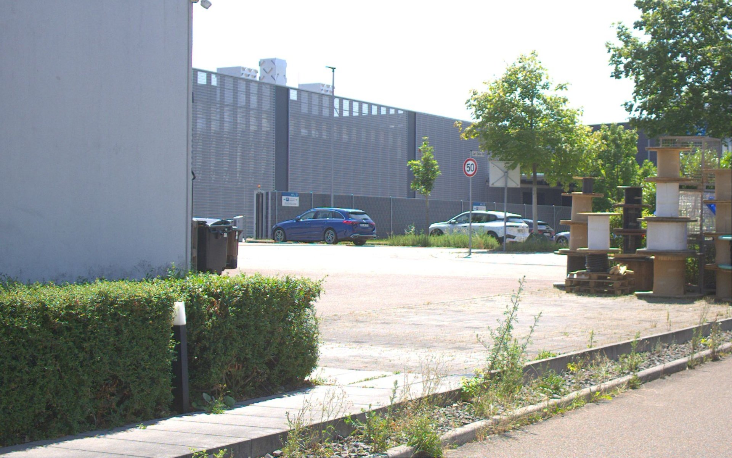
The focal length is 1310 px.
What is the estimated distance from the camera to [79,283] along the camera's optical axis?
9441 millimetres

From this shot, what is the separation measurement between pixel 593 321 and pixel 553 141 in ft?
101

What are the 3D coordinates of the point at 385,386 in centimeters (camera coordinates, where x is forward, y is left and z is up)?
(1025, -17, -126)

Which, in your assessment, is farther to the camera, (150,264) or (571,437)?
(150,264)

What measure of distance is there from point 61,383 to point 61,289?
681 mm

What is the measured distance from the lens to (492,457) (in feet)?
28.1

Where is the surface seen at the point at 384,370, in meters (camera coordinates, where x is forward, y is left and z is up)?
(11.45, -0.18, -1.27)

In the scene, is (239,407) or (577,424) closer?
(239,407)

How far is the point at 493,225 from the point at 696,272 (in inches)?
1401

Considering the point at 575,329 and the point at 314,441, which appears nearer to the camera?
the point at 314,441

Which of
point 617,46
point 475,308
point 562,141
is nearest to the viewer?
point 475,308

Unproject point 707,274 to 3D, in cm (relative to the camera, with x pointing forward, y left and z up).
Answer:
(2520, -664, -96)

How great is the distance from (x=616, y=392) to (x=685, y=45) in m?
26.5

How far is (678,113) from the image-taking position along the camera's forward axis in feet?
116

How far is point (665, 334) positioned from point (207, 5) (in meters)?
7.45

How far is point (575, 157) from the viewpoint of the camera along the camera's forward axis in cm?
4477

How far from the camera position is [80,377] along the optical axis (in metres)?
7.69

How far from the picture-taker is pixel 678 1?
34256 mm

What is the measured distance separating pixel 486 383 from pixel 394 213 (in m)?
50.5

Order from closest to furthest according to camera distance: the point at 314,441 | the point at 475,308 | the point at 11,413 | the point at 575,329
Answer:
the point at 11,413, the point at 314,441, the point at 575,329, the point at 475,308

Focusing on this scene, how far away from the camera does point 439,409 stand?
9095mm

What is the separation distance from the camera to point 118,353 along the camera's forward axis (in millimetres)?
7948

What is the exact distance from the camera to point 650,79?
3777cm
